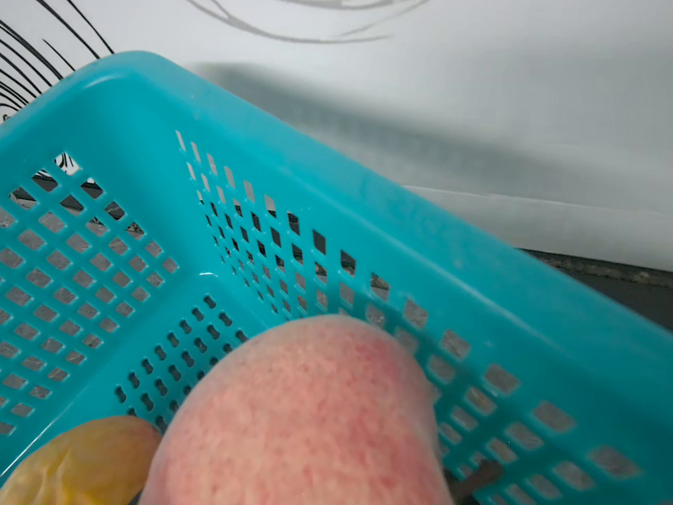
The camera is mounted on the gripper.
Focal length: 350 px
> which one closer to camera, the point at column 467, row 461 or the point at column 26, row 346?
The point at column 467, row 461 is closer to the camera.
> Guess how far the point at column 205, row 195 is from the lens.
It's roughly 14.4 cm from the lens.
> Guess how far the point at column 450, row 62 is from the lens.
15.6 cm.
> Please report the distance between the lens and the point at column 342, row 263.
10.5 cm from the camera.
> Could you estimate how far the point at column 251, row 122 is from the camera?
Approximately 10.2 cm.
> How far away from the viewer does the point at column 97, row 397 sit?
That's 17.1 cm.
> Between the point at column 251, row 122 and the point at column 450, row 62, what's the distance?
Estimated: 10.0 cm.
